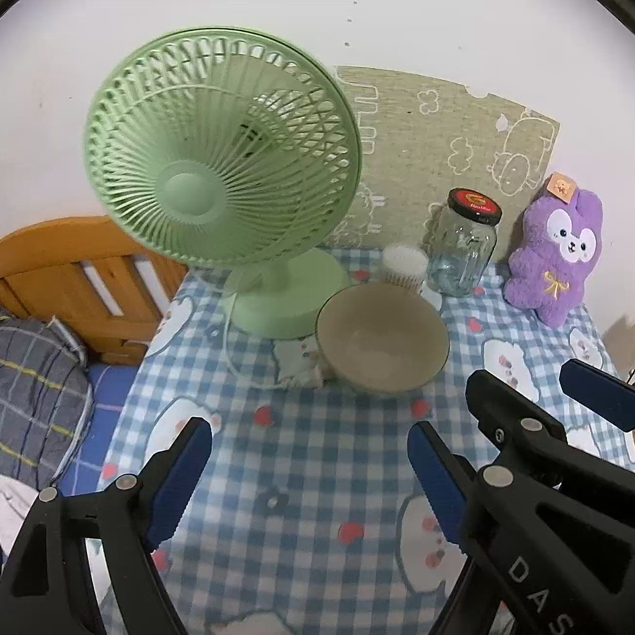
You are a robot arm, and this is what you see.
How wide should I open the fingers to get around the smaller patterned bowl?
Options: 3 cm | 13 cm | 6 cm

13 cm

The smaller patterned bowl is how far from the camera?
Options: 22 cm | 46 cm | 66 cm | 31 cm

31 cm

